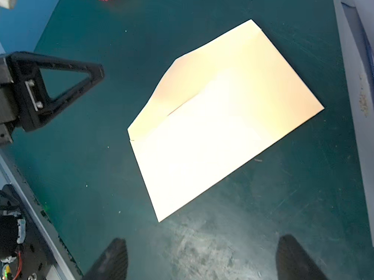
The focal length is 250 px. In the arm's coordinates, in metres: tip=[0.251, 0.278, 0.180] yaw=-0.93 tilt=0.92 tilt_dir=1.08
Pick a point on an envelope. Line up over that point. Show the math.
Envelope: pixel (222, 118)
Spot straight below the gripper: (282, 227)
Offset right in the picture ≈ -0.055 m
Offset up in the picture ≈ 0.110 m
Picture right, in the arm's axes = (cos(yaw), sin(yaw)) = (cos(-0.93), sin(-0.93)) = (0.598, -0.802)
Picture up, in the arm's axes = (-sin(yaw), cos(yaw)) = (0.802, 0.598)
Move = offset right × picture right + offset up × picture up = -0.055 × (0.598, -0.802) + 0.110 × (0.802, 0.598) = (0.055, 0.110) m
Target = tip + move = (0.251, 0.278) + (0.055, 0.110) = (0.306, 0.388) m
Distance to move = √(0.055² + 0.110²) = 0.123 m
Lined up before moving (within 0.02 m)? 0.123 ≥ 0.02, so no
